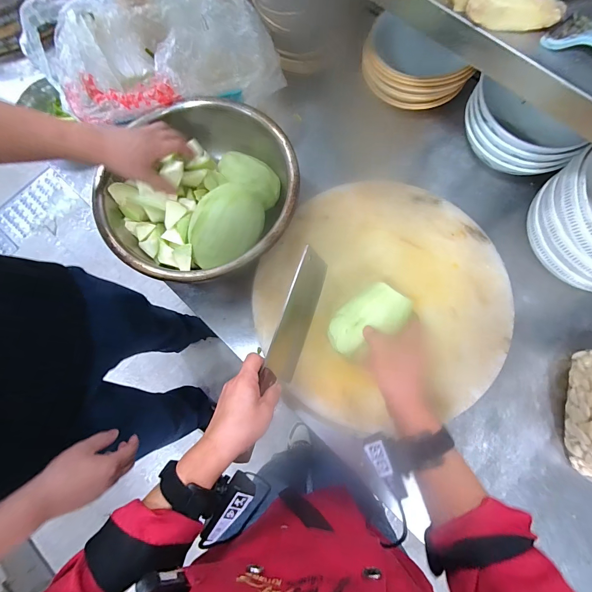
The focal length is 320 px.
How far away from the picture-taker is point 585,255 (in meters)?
0.477

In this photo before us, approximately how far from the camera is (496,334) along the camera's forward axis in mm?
495

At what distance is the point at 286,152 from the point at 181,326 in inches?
22.85

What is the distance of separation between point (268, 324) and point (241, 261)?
0.390ft

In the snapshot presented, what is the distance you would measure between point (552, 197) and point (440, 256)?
207mm

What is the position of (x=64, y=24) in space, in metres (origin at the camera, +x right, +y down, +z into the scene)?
(-0.440, -0.519, 0.625)

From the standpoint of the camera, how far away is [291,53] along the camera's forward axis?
0.694 m

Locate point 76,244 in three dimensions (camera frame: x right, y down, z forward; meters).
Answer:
(-1.106, -0.263, 1.679)

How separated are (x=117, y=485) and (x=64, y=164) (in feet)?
2.198

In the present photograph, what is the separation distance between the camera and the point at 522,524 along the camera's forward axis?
31.3cm

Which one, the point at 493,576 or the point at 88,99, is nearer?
the point at 493,576

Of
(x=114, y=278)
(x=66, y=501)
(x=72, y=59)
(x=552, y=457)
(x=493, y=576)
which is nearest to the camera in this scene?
(x=493, y=576)

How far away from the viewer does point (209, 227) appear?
528 mm

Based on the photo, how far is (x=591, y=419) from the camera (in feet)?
1.550

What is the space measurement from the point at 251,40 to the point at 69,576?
2.663 feet

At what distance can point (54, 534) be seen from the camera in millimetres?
459

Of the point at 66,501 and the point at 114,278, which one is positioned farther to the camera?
the point at 114,278

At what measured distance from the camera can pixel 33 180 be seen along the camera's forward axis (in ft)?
5.698

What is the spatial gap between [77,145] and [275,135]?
1.006ft

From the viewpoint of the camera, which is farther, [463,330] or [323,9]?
[323,9]

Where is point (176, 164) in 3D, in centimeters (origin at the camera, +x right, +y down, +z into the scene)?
(-20.0, -22.4, 54.9)

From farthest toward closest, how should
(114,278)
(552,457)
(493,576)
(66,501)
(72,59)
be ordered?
(114,278) > (72,59) > (552,457) > (66,501) > (493,576)

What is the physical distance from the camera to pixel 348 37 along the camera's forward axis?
665mm
